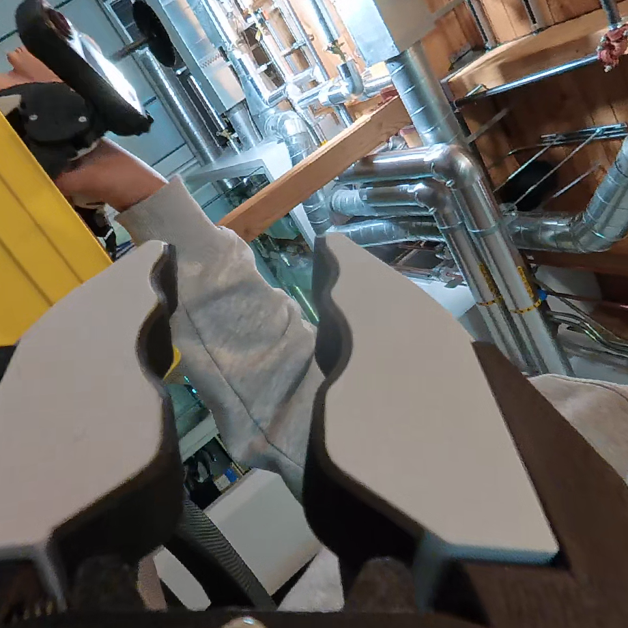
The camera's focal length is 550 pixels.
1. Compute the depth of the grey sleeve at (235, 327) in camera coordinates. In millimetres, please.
About 494mm.
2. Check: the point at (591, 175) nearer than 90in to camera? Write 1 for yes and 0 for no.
0
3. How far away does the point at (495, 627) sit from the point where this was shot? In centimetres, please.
About 6.0cm.
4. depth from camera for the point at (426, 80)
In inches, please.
About 114.0in.
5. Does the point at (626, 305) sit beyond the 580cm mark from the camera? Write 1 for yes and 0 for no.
0
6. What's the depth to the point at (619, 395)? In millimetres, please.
About 437mm.
